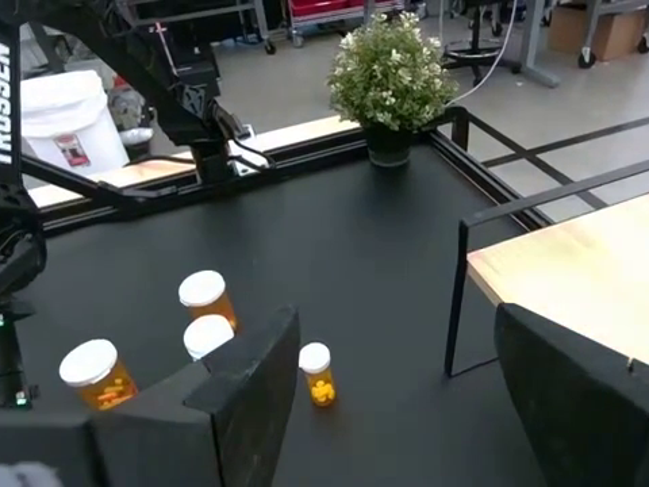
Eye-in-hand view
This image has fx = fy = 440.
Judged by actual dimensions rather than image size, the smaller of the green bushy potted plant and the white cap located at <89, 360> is the white cap.
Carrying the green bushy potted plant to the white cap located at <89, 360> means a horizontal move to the left in the frame.
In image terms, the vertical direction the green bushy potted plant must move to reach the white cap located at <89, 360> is down.
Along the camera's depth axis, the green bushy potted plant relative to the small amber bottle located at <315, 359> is farther.
